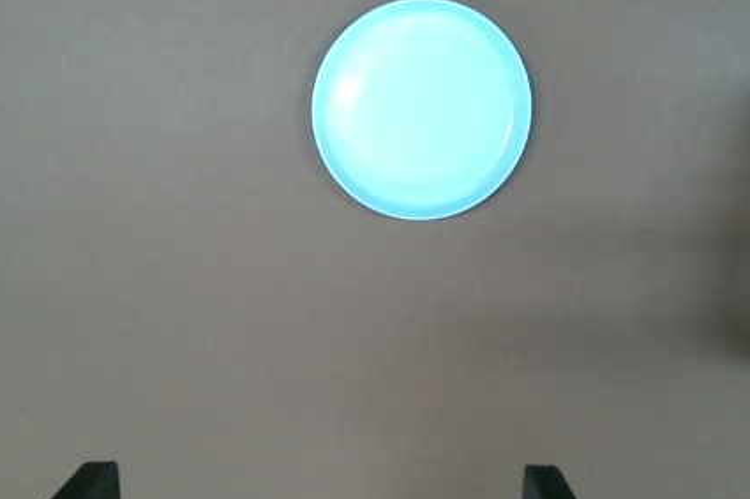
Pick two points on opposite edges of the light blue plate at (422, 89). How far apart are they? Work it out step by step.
Actual span ~ 18.4 cm
Edge pixels: (313, 109), (530, 109)
Span in pixels = 530 - 313 = 217 px
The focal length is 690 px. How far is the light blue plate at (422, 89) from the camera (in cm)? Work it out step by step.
Distance from the camera = focal length * actual span / span in pixels = 690 * 18.4 / 217 = 58.5 cm
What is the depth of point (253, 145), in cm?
61.6
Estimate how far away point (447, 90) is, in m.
0.587
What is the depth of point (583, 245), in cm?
60.7
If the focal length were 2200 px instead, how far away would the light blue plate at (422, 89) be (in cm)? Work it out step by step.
Distance from the camera = focal length * actual span / span in pixels = 2200 * 18.4 / 217 = 186.5 cm
